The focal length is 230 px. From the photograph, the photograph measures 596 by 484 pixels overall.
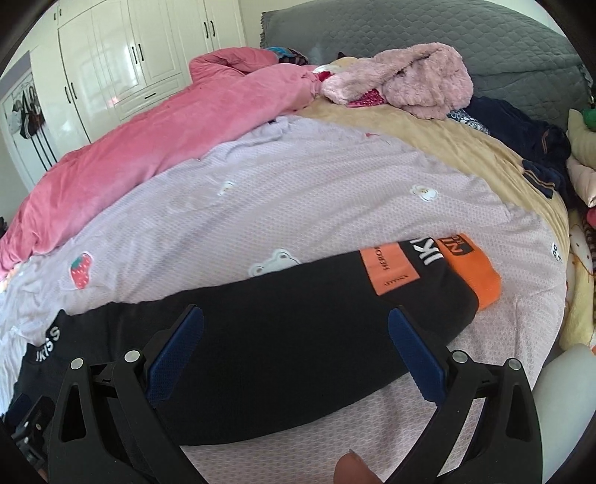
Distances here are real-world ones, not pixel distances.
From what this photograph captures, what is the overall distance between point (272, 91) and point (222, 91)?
120 millimetres

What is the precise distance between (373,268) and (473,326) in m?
0.109

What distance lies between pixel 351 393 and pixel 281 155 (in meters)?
0.337

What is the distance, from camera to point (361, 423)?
0.114 meters

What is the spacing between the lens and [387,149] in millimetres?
337

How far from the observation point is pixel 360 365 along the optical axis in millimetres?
142

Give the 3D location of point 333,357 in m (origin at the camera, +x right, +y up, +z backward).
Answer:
(0.027, -0.081, -0.149)

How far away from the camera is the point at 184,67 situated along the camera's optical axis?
5.379 ft

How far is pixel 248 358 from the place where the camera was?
0.154 metres

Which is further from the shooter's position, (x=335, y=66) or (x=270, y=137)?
(x=335, y=66)

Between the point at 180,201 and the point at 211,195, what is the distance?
50 mm

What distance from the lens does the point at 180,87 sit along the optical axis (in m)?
1.774

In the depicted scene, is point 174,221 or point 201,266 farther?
point 174,221

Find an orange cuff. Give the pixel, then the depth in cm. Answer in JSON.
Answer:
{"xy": [472, 268], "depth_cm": 16.4}

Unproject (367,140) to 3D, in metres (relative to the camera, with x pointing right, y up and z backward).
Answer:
(0.128, 0.186, -0.364)

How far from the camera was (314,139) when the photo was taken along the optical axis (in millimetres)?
379

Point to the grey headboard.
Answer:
(447, 33)

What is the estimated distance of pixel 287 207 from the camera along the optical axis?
0.266 m

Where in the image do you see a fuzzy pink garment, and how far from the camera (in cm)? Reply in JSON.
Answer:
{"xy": [409, 78], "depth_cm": 48.7}

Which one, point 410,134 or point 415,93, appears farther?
point 415,93
